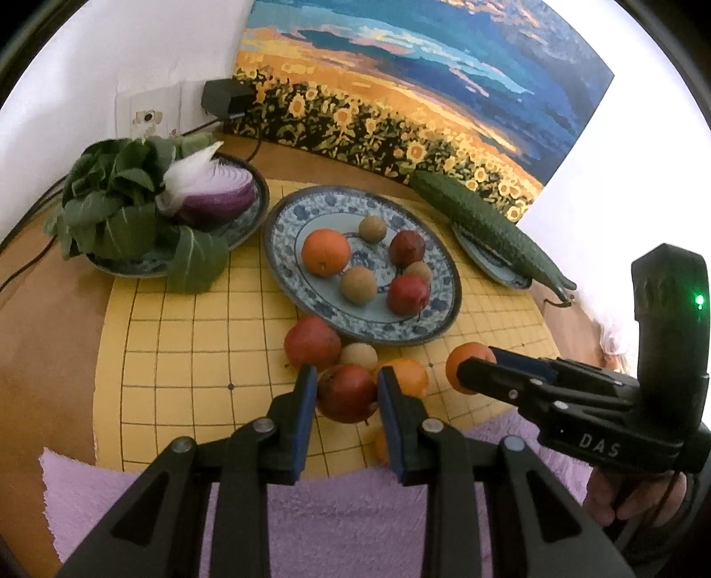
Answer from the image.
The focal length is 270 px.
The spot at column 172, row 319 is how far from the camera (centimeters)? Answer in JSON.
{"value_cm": 15.2}
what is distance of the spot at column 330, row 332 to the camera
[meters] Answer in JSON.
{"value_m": 0.151}
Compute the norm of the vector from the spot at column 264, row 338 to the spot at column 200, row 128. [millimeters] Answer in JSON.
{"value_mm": 249}
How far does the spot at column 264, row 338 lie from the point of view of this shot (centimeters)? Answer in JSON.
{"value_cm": 16.8}
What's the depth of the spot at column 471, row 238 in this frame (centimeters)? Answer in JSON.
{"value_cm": 32.9}
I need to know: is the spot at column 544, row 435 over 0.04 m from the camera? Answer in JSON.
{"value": true}
